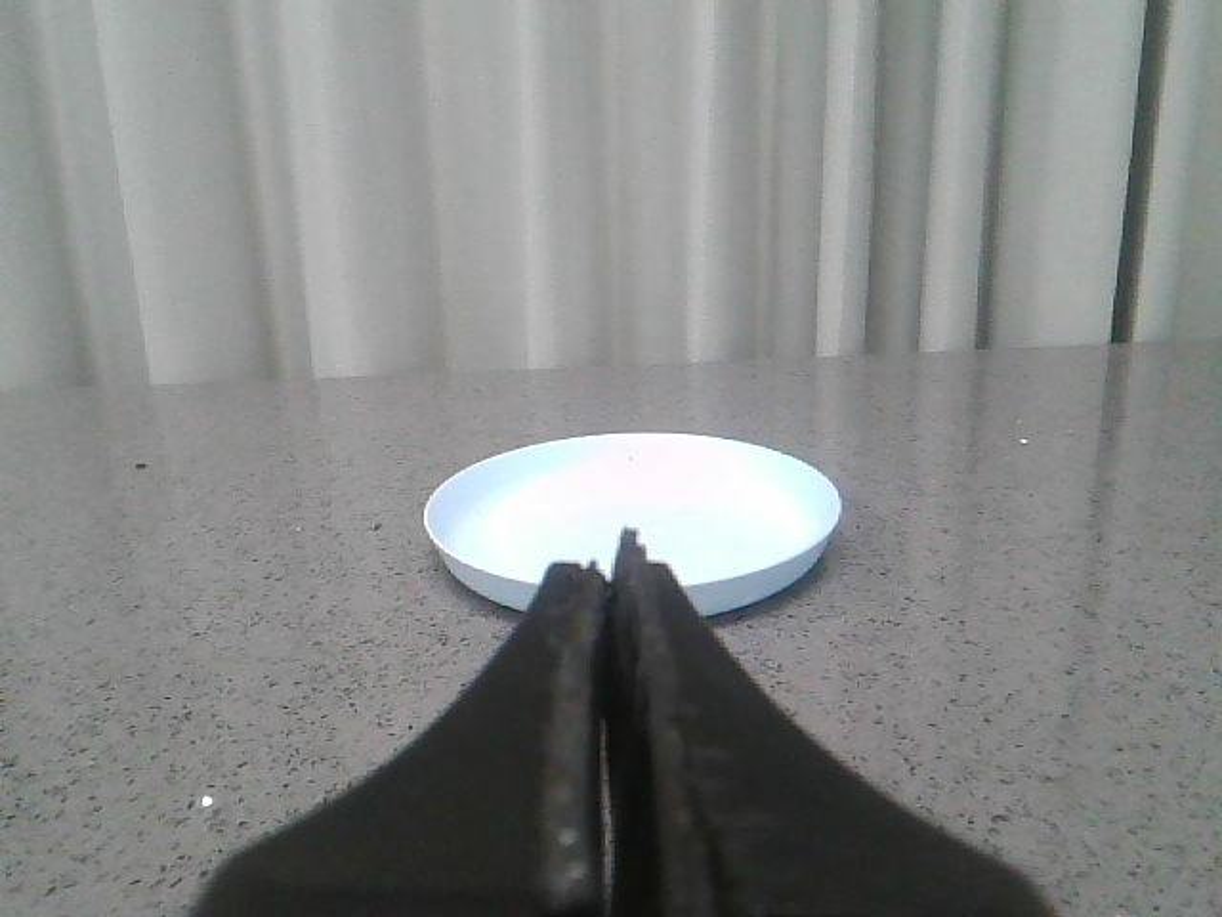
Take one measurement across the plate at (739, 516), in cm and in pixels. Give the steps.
Actual span ≈ 17.7 cm
Edges: (424, 516), (833, 528)
Apparent span = √((833 - 424)² + (528 - 516)²) = 409 px
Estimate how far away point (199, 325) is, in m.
0.759
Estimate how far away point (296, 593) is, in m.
0.390
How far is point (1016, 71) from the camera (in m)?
0.750
